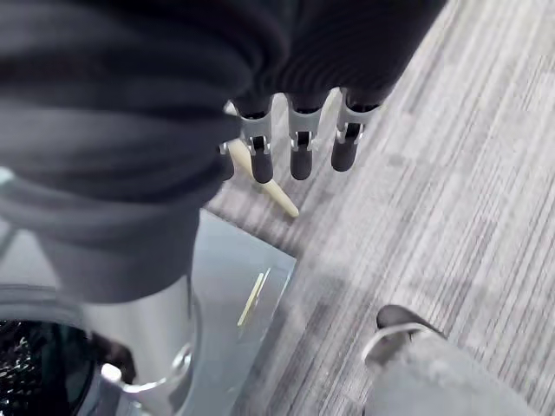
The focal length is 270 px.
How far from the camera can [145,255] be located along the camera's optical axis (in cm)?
6.9

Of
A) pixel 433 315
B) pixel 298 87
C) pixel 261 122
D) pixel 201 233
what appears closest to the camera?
pixel 298 87

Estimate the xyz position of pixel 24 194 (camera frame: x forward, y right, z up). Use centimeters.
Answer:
(5.4, -4.7, 0.5)

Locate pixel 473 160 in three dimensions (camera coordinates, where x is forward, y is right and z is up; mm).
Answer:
(497, 379, 110)

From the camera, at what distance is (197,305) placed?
1.098 ft

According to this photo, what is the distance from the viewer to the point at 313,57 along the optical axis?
70 millimetres

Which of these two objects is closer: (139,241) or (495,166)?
(139,241)

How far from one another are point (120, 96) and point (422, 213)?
55.5 cm

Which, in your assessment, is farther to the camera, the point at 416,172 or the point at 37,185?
the point at 416,172

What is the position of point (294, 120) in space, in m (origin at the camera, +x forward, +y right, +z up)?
(0.145, 0.016, 0.053)

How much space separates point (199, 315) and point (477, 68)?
2.273 ft

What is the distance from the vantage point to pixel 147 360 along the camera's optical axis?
0.315ft

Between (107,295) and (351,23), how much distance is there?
89mm

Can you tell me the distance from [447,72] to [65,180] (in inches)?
28.83

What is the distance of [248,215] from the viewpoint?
2.123 ft

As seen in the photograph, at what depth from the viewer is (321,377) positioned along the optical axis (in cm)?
47.5

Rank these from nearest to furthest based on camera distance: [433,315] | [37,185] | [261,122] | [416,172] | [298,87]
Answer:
[37,185] < [298,87] < [261,122] < [433,315] < [416,172]

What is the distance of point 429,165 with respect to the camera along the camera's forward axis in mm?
524

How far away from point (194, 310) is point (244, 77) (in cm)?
31.7

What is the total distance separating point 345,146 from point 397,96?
1.843 feet

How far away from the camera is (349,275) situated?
0.51 m

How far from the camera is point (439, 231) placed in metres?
0.48
